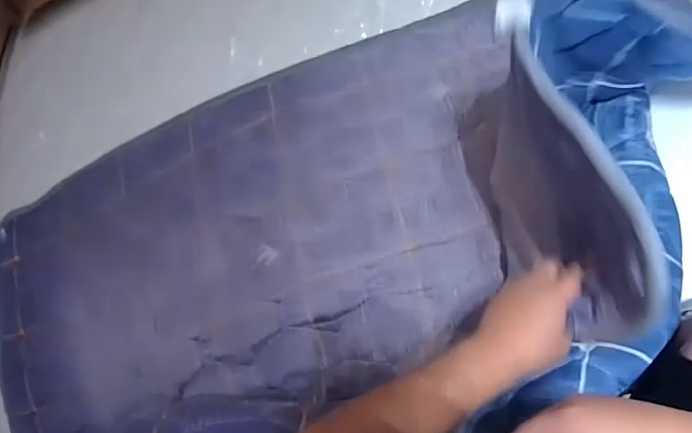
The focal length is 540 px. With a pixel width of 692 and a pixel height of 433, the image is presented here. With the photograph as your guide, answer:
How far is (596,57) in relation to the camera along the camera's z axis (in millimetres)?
621

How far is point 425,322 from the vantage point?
2.373 ft

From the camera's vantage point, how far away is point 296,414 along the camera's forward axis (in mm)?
595

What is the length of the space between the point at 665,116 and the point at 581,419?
2.069 ft

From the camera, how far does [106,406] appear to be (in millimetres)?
777

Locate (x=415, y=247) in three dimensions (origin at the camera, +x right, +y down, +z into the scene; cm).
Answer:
(9.6, 4.3, 75.3)

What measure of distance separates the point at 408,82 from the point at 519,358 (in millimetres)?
518

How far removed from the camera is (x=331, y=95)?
2.782ft

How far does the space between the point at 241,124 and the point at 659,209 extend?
658mm

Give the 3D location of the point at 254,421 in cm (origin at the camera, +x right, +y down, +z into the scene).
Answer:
(-10.6, 21.4, 54.5)

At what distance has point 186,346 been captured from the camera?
0.79m

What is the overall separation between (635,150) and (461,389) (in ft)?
1.48

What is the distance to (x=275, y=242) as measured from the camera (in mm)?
794

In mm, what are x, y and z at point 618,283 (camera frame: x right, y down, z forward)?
(206, 53, 374)

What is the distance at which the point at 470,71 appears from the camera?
2.671ft

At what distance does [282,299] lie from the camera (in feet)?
2.54
